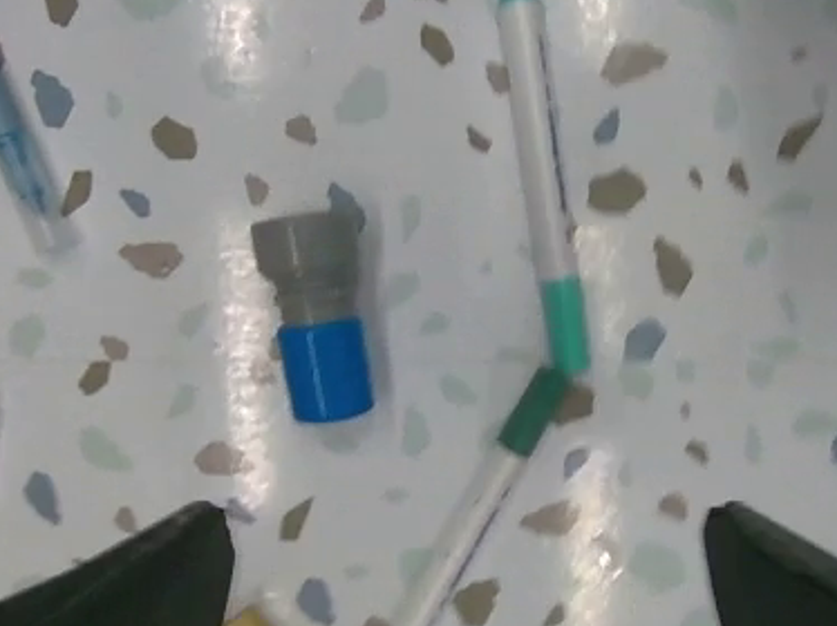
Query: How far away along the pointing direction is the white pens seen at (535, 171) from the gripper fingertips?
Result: 16.0cm.
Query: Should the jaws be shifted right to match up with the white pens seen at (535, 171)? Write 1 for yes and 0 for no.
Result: 1
